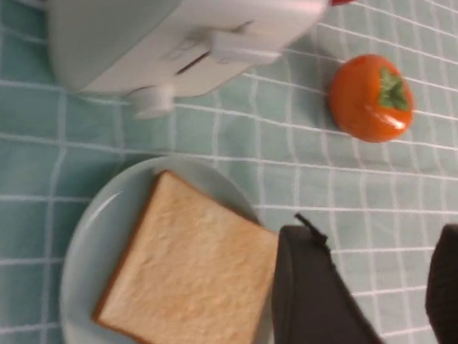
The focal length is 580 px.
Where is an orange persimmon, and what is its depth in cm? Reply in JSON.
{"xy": [369, 91], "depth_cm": 53.4}
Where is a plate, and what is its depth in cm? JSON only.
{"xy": [102, 234], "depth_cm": 39.7}
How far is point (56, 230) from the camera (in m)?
0.39
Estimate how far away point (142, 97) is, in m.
0.43
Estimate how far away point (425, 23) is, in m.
0.80
